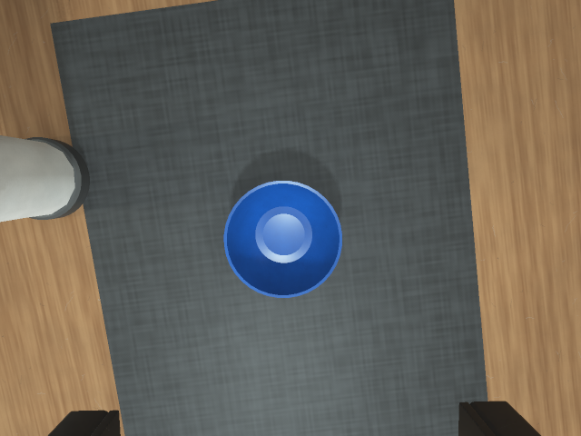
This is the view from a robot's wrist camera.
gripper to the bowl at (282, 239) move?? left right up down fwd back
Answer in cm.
left: 0.5 cm, up: 0.0 cm, forward: 32.4 cm
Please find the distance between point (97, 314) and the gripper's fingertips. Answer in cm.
40.9 cm
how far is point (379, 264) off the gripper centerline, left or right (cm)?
right: 10.8 cm
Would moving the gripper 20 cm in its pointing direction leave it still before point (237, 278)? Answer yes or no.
yes
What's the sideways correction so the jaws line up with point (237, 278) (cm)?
left: 5.8 cm
